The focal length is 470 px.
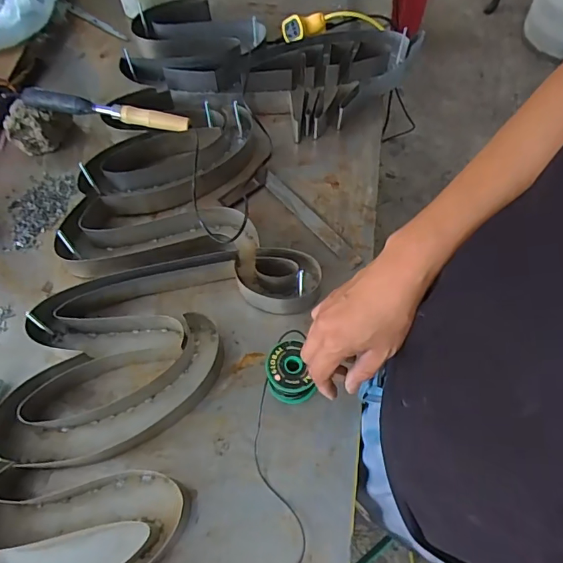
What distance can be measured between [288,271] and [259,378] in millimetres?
167

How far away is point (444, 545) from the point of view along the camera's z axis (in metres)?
0.458

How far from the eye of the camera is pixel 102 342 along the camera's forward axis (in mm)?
715

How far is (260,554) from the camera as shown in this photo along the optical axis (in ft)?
1.918

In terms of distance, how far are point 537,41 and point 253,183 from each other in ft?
6.523

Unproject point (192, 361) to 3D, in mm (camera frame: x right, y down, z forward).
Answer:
(-132, 119, 702)

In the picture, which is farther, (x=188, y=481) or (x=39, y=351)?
(x=39, y=351)

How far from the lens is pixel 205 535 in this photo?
23.38 inches

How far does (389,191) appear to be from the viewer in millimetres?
1793

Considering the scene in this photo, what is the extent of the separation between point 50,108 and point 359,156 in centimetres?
56.4

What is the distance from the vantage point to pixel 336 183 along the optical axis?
0.848 metres

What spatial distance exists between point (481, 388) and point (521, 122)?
0.224 m

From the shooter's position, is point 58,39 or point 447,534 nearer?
point 447,534

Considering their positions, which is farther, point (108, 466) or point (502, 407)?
point (108, 466)

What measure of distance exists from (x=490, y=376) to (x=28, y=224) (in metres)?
0.781

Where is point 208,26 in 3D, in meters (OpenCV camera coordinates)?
(-0.149, -0.519, 0.962)

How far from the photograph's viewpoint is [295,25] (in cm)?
94.7

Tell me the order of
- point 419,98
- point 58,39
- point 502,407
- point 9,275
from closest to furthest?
1. point 502,407
2. point 9,275
3. point 58,39
4. point 419,98

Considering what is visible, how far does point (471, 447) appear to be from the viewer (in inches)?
13.78

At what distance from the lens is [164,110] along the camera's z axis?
84.1 cm

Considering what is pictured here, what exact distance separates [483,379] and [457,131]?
1824mm

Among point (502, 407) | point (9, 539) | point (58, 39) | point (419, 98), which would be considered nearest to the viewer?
point (502, 407)

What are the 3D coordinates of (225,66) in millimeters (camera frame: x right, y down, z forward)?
(-108, -418, 919)
